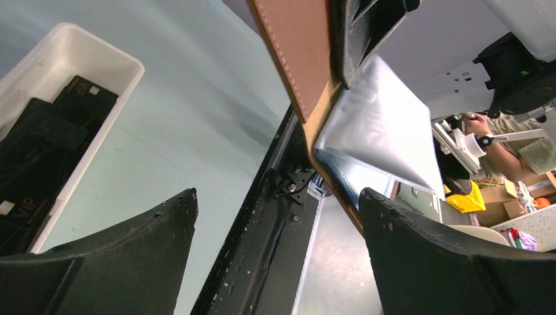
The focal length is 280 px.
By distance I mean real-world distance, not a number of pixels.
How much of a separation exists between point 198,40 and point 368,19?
0.456m

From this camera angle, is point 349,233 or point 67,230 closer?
point 67,230

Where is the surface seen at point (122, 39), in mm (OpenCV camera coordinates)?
(-246, -185, 438)

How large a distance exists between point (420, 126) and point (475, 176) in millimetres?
1507

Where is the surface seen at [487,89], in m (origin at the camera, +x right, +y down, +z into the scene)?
(0.282, -0.093, 0.379)

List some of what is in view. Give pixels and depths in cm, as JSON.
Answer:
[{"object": "black base rail", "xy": [262, 237], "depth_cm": 43.6}, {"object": "white tray", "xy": [99, 62], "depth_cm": 35.8}]

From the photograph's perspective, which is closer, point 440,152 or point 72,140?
point 72,140

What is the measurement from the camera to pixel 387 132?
13.7 cm

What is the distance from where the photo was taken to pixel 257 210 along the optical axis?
0.452 metres

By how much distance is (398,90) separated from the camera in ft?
0.555

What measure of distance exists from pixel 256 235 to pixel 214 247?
0.234ft

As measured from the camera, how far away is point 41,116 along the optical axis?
1.022ft

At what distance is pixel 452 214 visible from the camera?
3056 millimetres

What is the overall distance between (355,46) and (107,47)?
0.325 meters

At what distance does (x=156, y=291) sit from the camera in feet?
0.328

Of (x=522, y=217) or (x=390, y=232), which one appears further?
(x=522, y=217)

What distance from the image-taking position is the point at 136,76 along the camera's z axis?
0.351m

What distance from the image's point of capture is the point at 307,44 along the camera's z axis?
4.74 inches
